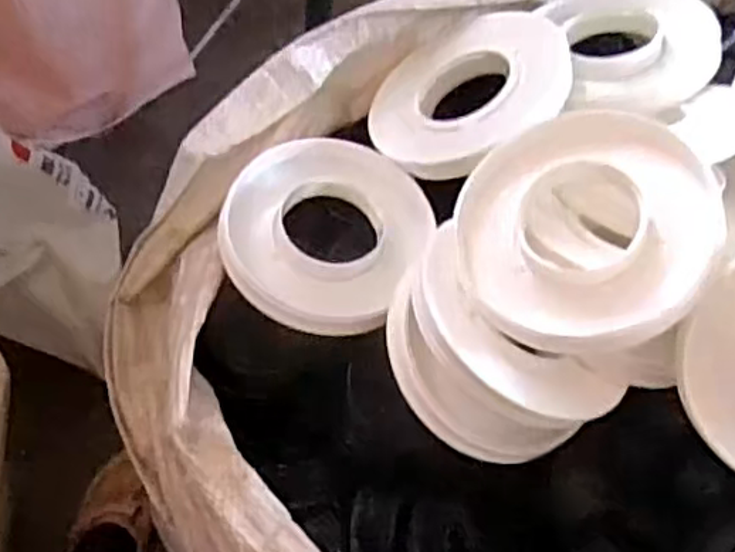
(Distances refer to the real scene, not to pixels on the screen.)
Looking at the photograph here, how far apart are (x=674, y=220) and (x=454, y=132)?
0.156 meters

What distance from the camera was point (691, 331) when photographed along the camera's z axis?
0.408m

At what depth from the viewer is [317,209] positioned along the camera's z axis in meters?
0.505

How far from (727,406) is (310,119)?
1.014 feet

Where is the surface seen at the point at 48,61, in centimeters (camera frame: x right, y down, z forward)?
(-43.2, -29.0, 111.6)

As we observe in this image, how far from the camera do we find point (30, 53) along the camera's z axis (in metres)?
1.120

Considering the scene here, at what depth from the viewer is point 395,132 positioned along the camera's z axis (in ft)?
1.766

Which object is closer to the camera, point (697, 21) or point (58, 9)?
point (697, 21)

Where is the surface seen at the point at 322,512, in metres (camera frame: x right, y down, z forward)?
(-0.024, 0.129, 0.446)

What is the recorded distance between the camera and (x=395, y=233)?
50.4 cm

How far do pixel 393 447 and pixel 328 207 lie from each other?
5.96 inches

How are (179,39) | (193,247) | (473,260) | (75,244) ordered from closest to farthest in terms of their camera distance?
(473,260), (193,247), (75,244), (179,39)

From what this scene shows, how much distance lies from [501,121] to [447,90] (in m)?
0.055

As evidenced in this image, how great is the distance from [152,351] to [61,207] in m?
0.419

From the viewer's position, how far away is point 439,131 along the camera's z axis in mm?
527

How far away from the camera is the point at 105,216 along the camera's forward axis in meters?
0.942

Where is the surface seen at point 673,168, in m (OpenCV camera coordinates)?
(0.151, -0.053, 0.421)

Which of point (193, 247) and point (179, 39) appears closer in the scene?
point (193, 247)

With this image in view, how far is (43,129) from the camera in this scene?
1189 mm

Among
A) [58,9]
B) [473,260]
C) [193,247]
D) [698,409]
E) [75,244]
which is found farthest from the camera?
[58,9]

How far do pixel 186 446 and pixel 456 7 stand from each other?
1.140ft

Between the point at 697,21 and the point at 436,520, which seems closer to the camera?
the point at 436,520

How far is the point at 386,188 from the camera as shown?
0.517m
